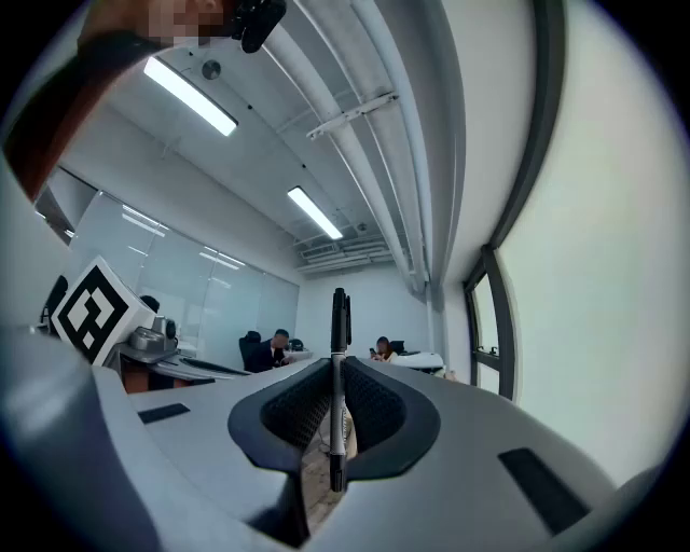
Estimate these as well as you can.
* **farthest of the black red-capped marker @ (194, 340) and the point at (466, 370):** Not in frame.
